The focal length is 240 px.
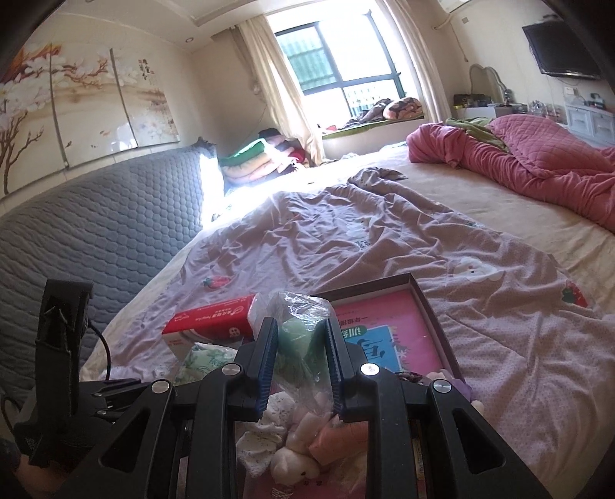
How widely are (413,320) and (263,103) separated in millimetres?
2912

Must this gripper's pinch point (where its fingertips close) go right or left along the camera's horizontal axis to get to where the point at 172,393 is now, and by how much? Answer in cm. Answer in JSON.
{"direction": "left", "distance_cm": 4.4}

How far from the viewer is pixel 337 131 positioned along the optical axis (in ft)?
8.628

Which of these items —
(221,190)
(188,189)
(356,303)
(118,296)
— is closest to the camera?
(356,303)

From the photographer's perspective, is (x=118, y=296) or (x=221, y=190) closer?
(x=118, y=296)

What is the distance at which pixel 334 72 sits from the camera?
8.777 feet

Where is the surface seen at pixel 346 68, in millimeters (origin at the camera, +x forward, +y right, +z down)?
(2620, 643, -2916)

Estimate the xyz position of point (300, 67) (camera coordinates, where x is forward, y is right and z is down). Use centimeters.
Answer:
(268.4, -3.5, -294.5)

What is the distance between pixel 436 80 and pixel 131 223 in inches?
129.61

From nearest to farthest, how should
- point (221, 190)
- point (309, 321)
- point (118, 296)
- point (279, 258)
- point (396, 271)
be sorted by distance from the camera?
point (309, 321) < point (396, 271) < point (279, 258) < point (118, 296) < point (221, 190)

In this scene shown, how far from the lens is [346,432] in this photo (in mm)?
138

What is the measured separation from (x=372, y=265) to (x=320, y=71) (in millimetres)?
3661

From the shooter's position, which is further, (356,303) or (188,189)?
(188,189)

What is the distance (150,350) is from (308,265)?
0.414m

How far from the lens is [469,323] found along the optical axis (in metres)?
0.247

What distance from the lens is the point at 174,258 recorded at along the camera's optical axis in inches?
38.45

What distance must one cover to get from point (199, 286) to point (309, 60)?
3710 millimetres

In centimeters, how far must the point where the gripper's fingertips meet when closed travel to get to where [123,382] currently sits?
19.5

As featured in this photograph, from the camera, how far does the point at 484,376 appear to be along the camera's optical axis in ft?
0.588

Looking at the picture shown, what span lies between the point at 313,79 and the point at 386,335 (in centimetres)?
377.7

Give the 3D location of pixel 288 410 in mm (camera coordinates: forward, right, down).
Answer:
(194, -14, 140)

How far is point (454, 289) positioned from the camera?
301mm

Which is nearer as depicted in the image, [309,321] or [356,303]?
[309,321]

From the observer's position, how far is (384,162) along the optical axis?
120.8cm

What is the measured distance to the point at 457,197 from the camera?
1.892ft

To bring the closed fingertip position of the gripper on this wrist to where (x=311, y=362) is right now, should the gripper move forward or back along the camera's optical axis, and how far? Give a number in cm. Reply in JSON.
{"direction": "back", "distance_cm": 2.9}

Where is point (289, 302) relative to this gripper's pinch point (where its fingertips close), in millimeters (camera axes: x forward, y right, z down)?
(2, -9, -15)
